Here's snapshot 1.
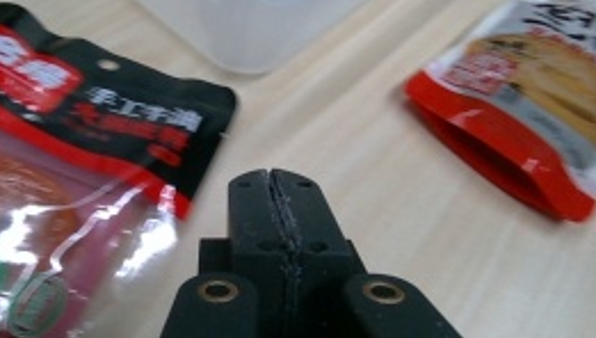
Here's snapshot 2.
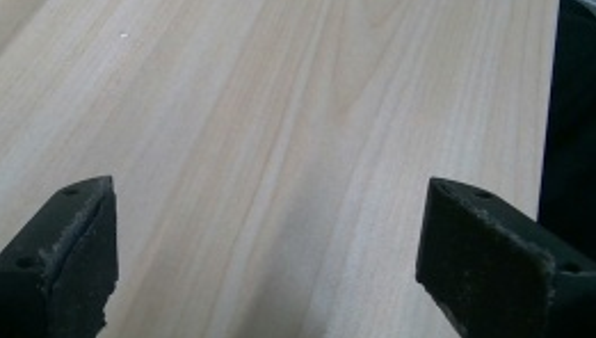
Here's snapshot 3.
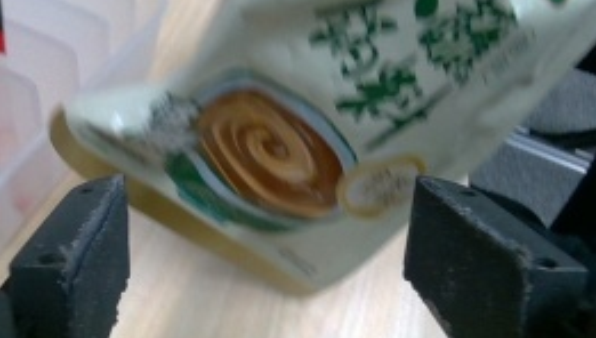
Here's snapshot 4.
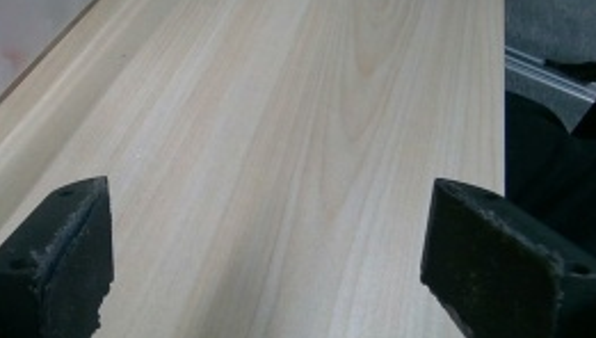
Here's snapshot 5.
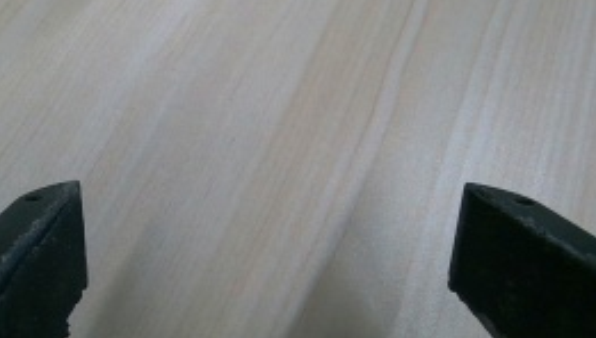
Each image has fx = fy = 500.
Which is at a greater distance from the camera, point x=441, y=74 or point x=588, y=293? Point x=441, y=74
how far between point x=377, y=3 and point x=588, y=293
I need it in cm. 11.4 centimetres
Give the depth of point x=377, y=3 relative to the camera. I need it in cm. 16.2 centimetres
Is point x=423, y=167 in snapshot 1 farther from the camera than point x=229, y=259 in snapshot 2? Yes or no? Yes
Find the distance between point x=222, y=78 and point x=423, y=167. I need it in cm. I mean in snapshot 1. 9.4 centimetres
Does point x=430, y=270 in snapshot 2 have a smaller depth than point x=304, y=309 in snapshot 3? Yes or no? Yes
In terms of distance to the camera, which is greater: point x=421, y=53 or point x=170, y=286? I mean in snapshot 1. Point x=421, y=53
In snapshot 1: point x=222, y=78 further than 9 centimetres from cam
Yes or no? Yes
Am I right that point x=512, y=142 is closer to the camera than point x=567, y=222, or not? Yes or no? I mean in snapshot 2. Yes
